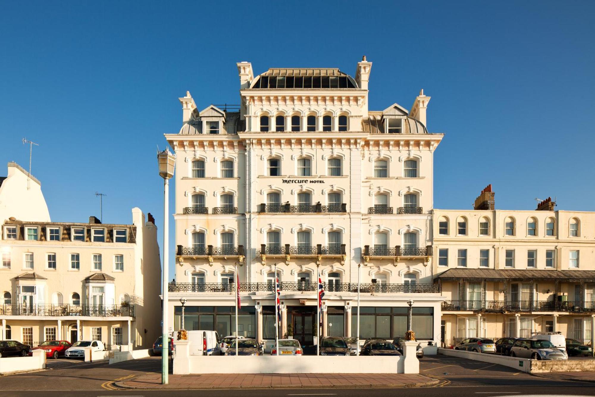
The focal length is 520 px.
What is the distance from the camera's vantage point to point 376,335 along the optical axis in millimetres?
41812

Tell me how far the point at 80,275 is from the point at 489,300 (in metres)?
34.8

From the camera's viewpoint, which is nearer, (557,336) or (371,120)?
(557,336)

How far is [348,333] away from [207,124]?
836 inches

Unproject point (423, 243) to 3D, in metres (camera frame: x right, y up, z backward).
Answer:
(10.49, -3.72, -43.66)

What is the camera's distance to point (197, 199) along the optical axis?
44844mm

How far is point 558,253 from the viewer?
150 feet

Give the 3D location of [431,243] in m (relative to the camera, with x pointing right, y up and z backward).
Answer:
(11.20, -3.73, -43.72)

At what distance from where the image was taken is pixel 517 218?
45.8 meters

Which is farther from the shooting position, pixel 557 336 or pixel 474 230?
pixel 474 230

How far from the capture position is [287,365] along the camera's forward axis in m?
23.9

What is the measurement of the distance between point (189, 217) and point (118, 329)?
448 inches

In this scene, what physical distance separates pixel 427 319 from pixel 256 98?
22.9m

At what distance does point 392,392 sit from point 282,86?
31.2 metres

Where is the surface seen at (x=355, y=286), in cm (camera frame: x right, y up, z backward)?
(476, -717, -4256)

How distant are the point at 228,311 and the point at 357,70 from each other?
2389cm

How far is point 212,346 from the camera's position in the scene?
31.1m

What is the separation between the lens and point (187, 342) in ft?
76.8

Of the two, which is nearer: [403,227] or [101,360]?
[101,360]

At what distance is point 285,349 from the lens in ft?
88.6

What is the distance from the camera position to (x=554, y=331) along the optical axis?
4391 cm
